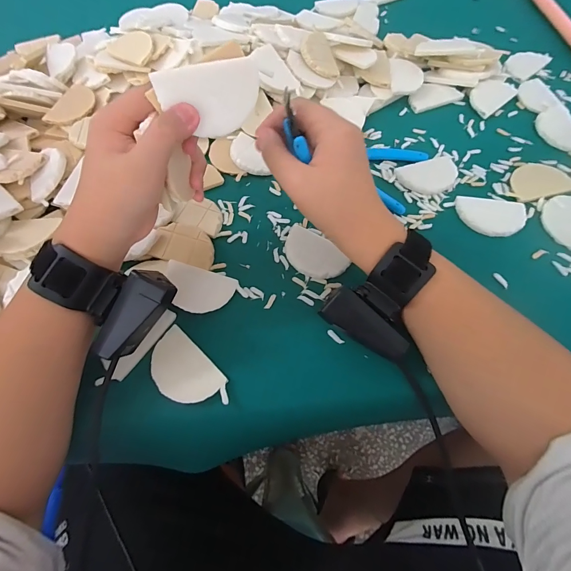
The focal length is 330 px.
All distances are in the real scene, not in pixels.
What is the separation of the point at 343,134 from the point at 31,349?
0.26m

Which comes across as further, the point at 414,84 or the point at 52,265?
the point at 414,84

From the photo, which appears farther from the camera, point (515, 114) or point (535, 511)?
point (515, 114)

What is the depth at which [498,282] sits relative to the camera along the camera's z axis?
1.052 feet

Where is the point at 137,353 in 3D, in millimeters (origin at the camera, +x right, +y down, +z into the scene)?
(-129, 58, 284)

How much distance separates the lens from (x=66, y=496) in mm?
399

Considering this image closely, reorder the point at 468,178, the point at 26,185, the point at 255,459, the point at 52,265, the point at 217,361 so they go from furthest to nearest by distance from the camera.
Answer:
1. the point at 255,459
2. the point at 468,178
3. the point at 26,185
4. the point at 217,361
5. the point at 52,265

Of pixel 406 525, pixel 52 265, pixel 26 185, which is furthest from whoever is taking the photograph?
pixel 406 525

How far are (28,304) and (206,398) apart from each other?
0.14 metres

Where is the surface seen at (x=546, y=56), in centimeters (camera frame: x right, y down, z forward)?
(36.8, -32.5, 46.0)

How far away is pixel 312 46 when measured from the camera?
1.333 feet

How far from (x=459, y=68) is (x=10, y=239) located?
564 millimetres

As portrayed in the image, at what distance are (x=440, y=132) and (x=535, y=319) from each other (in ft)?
0.79

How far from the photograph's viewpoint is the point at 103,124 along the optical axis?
204 mm

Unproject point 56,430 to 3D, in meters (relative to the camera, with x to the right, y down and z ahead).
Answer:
(-0.165, 0.104, 0.237)

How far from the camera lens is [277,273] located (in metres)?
0.32

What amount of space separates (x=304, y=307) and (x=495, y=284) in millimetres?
183

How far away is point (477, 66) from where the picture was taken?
41.4cm

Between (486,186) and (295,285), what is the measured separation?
0.24m

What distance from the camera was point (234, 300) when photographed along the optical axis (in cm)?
30.7

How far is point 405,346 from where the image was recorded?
0.869 feet

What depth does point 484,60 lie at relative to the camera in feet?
1.36

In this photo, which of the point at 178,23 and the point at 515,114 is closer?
the point at 515,114
